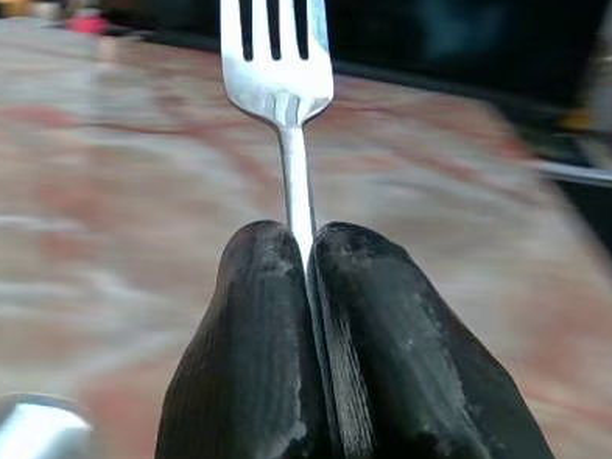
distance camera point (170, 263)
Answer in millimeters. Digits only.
315

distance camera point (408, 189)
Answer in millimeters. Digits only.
476

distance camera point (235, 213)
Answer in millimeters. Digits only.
379

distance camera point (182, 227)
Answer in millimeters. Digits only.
351

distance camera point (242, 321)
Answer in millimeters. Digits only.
68

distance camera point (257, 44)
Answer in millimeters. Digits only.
130

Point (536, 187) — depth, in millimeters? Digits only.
535

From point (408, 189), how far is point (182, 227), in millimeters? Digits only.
194

